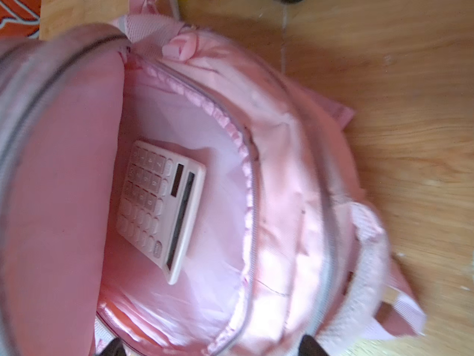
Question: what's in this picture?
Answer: An open pink backpack lies on a wood-grain surface with a light pink calculator inside it.

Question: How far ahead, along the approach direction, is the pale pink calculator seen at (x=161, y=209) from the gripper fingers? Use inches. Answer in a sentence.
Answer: The fingertips would draw level with the pale pink calculator seen at (x=161, y=209) after a forward move of 5.9 in.

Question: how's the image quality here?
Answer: It's a bit soft and blurry, with the upper right washed out slightly but everything main still readable.

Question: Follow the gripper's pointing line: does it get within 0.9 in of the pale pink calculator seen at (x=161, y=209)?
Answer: No.

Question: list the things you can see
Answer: pink backpack, calculator, wooden surface, gripper tips

